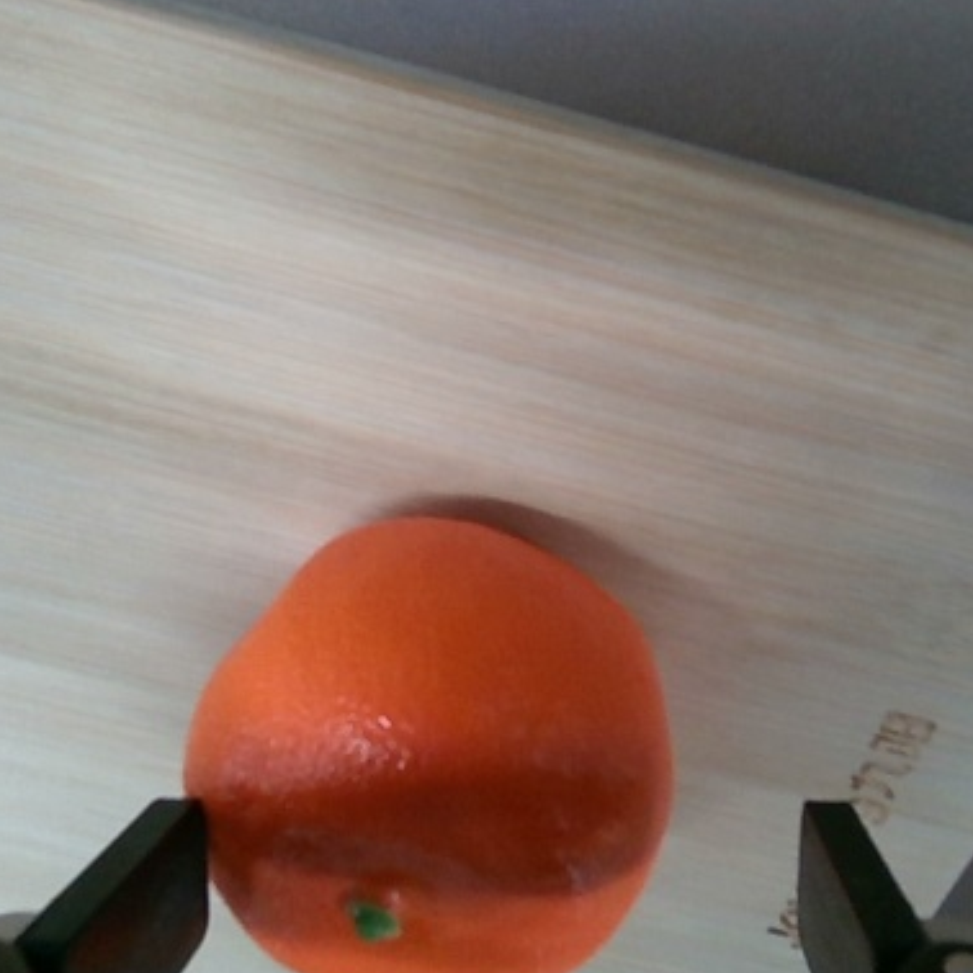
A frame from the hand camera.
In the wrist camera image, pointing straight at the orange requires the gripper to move up.
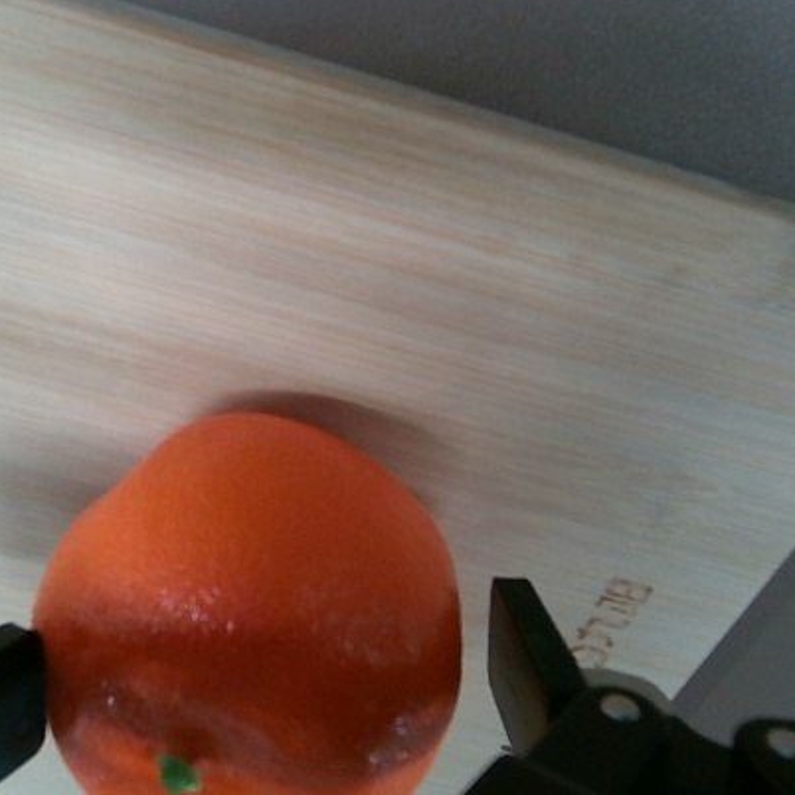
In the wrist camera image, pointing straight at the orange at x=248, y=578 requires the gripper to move up.
